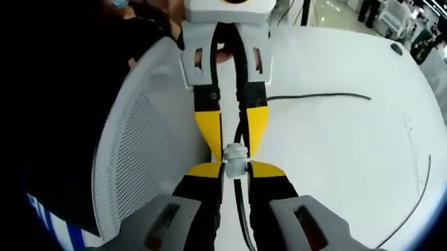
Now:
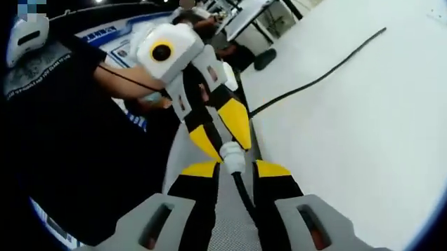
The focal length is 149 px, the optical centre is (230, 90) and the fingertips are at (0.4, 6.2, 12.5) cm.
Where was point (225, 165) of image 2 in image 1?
[233, 170]
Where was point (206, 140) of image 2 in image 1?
[217, 133]
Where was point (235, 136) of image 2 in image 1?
[250, 142]
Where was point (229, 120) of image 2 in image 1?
[253, 125]
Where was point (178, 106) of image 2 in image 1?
[191, 61]
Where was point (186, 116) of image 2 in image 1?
[200, 85]
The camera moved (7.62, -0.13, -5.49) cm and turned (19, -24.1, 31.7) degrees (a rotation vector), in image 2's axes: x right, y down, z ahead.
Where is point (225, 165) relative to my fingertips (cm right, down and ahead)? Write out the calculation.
Same point in image 1: (233, 170)
Lens distortion: small
Without the rotation = (233, 170) rotated by (-19, 24.1, -31.7) degrees = (397, 232)
Disparity in x = 397 − 225 = 172 px
Pixels from centre = 397 − 230 = 167 px
Depth = (focal length × move right − pixels from centre × move ahead) ÷ disparity = (149 × 7.62 − 167 × (-5.49)) ÷ 172 = (1135.38 − (-916.83)) ÷ 172 = 2052.21 ÷ 172 = 11.9 cm
Right of the camera ≈ -0.5 cm
Down from the camera ≈ 6.6 cm
From the fingertips = (right, down, depth) − fingertips = (-0.5, 6.6, 11.9) − (0.4, 6.2, 12.5) = (-0.9, 0.4, -0.6) cm
If I closed now, would that point be between the fingertips? yes
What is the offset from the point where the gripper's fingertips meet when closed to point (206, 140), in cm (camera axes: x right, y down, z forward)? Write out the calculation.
Same point in image 1: (217, 133)
Lens distortion: small
Without the rotation = (217, 133) rotated by (-19, 24.1, -31.7) degrees = (332, 181)
Disparity in x = 332 − 206 = 126 px
Pixels from centre = 332 − 230 = 102 px
Depth = (focal length × move right − pixels from centre × move ahead) ÷ disparity = (149 × 7.62 − 102 × (-5.49)) ÷ 126 = (1135.38 − (-559.98)) ÷ 126 = 1695.36 ÷ 126 = 13.5 cm
Right of the camera ≈ -2.2 cm
Down from the camera ≈ 4.8 cm
From the fingertips = (right, down, depth) − fingertips = (-2.2, 4.8, 13.5) − (0.4, 6.2, 12.5) = (-2.6, -1.4, 1.0) cm
If I closed now, would that point be between the fingertips? maybe
